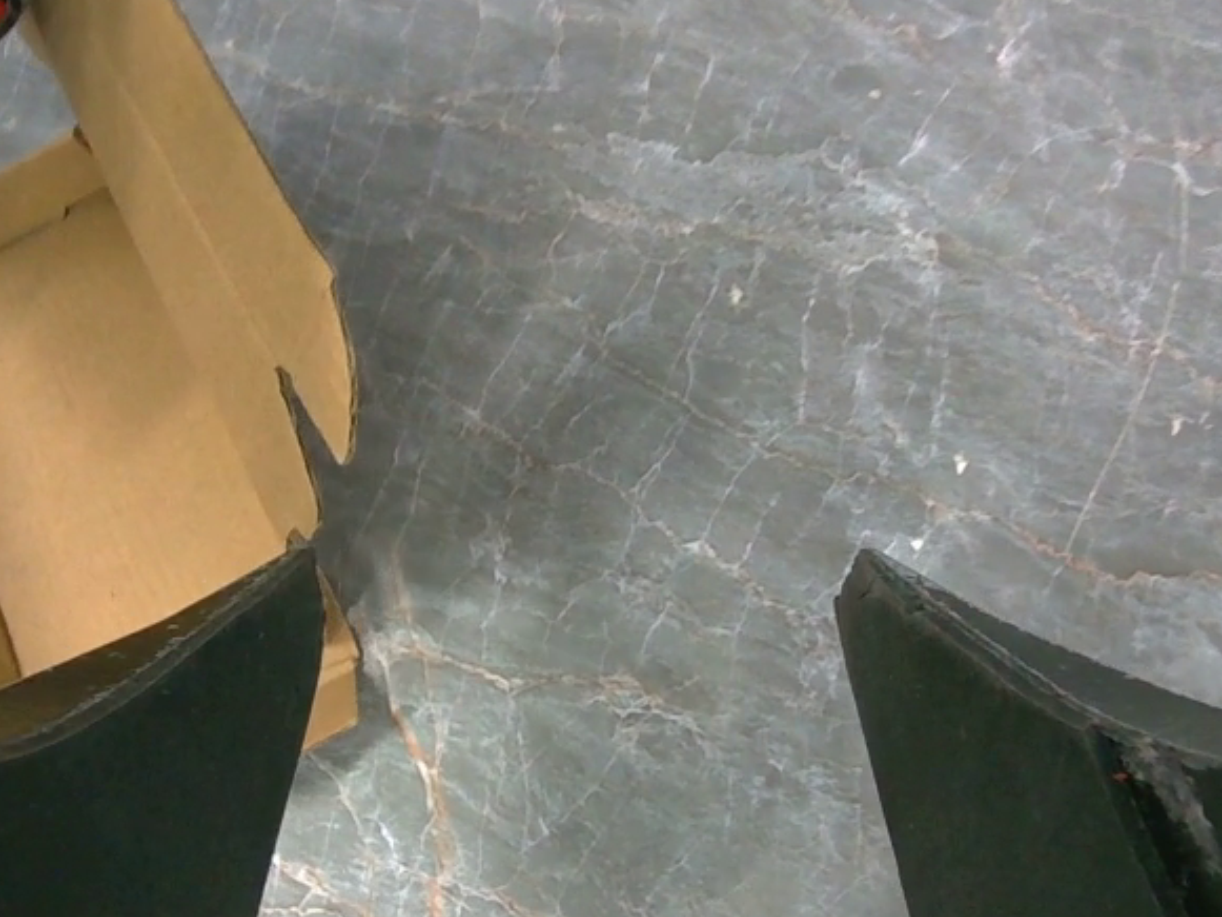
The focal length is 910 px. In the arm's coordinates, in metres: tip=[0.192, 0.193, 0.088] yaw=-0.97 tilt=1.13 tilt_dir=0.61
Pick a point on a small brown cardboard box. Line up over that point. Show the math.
Small brown cardboard box: at (57, 381)
Where the gripper would land: (595, 613)
Offset right in the image ≈ -0.146 m
Offset up in the image ≈ 0.064 m
Image right, in the arm's axes = (cos(yaw), sin(yaw)) = (cos(-0.97), sin(-0.97)) = (0.565, -0.825)
Image up, in the arm's axes = (-sin(yaw), cos(yaw)) = (0.825, 0.565)
Move = offset right × image right + offset up × image up = -0.146 × (0.565, -0.825) + 0.064 × (0.825, 0.565) = (-0.030, 0.157) m
New position = tip + move = (0.192, 0.193) + (-0.030, 0.157) = (0.162, 0.350) m
Distance to move = √((-0.030)² + 0.157²) = 0.160 m
Lined up before the move (within 0.02 m)? 0.160 ≥ 0.02, so no
